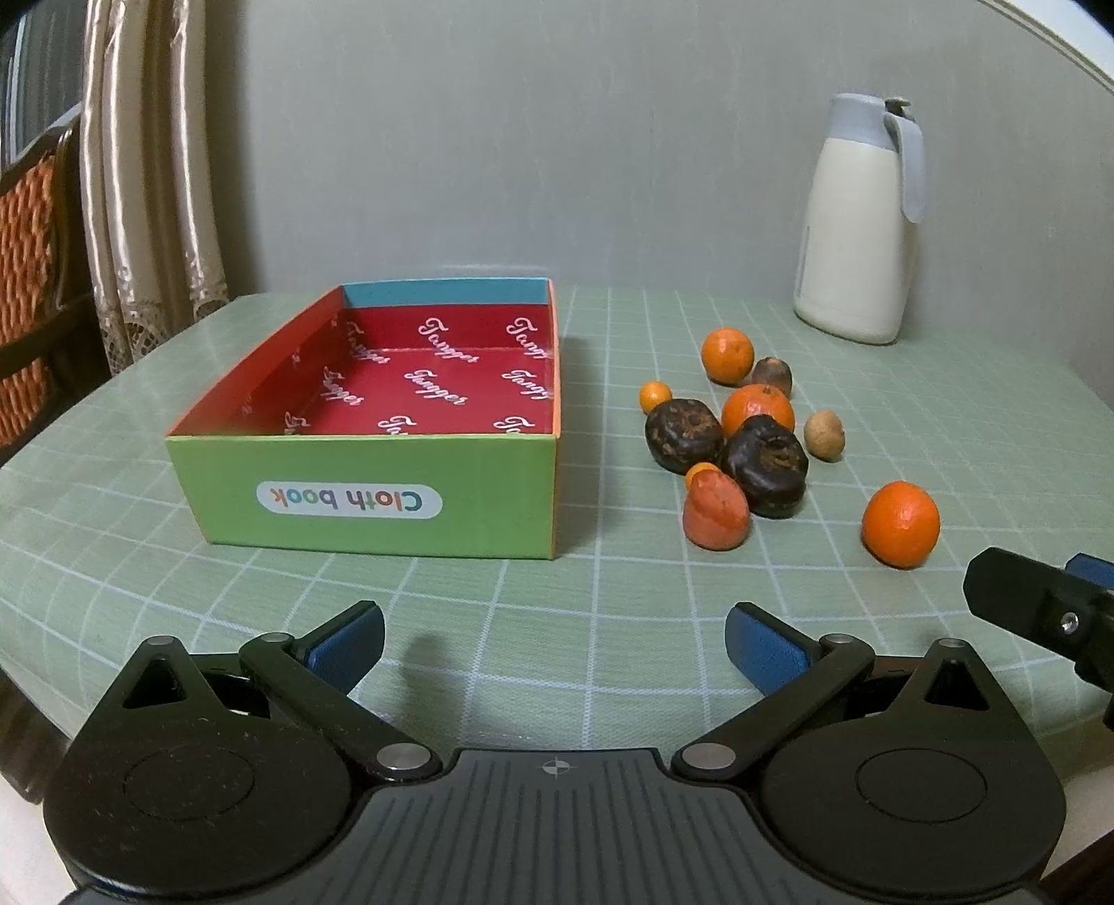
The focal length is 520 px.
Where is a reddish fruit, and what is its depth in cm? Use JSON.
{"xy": [716, 512], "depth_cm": 21.3}
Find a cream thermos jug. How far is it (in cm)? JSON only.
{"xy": [860, 223], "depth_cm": 40.4}
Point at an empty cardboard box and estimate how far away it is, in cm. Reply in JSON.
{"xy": [363, 494], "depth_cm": 18.8}
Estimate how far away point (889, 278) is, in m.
0.42
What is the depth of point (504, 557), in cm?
21.1
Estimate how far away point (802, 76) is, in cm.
42.1
